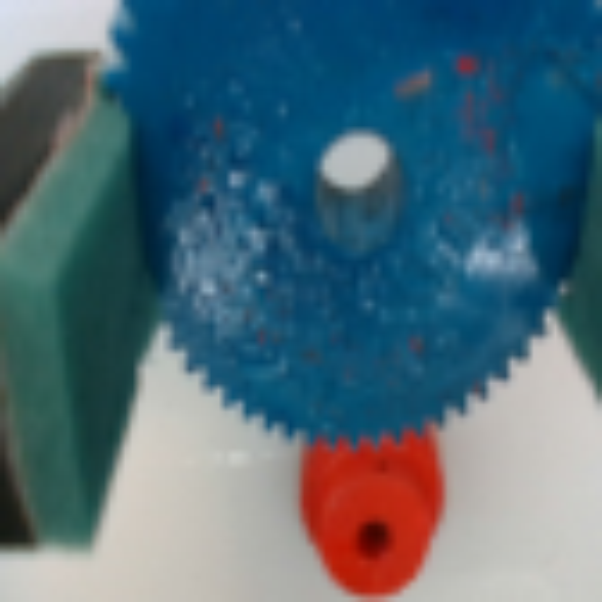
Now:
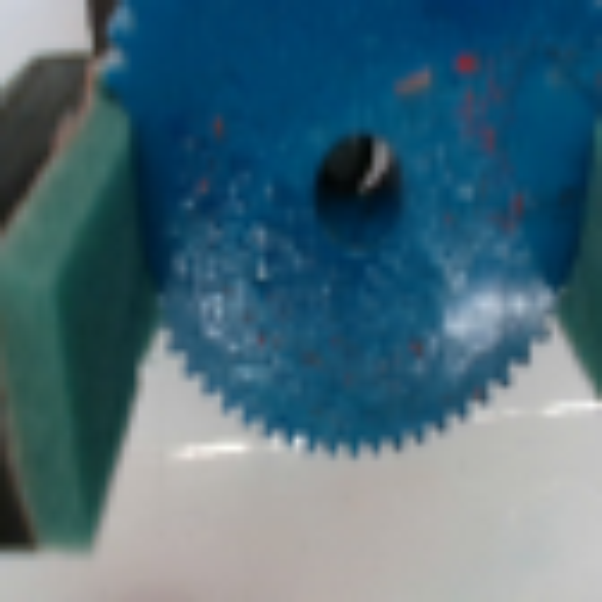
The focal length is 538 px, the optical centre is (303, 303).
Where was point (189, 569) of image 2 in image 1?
out of view
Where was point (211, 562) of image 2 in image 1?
out of view
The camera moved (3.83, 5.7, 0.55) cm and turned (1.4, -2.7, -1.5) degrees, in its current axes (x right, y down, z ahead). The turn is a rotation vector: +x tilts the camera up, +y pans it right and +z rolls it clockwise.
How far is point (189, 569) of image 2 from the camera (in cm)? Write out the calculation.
Same point in image 1: out of view, so can't triangulate
Depth by eye ~ 39.1 cm
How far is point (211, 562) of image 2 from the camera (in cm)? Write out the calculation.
Same point in image 1: out of view, so can't triangulate
Depth by eye ~ 39.0 cm
